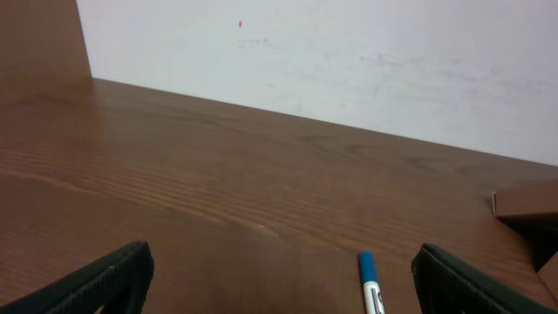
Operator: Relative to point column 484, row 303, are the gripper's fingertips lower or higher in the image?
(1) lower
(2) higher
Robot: 2
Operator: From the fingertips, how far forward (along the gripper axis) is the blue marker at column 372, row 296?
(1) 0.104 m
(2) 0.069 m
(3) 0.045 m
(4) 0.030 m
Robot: 1
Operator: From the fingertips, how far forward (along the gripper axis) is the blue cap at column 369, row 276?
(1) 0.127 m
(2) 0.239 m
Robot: 1
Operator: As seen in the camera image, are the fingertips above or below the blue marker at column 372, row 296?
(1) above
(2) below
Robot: 1
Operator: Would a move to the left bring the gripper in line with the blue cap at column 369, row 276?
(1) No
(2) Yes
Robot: 1
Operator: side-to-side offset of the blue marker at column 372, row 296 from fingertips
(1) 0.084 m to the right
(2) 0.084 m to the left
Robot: 1
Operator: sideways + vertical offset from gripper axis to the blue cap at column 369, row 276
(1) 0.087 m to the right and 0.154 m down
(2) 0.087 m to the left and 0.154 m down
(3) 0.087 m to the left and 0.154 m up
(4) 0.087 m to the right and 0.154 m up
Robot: 1
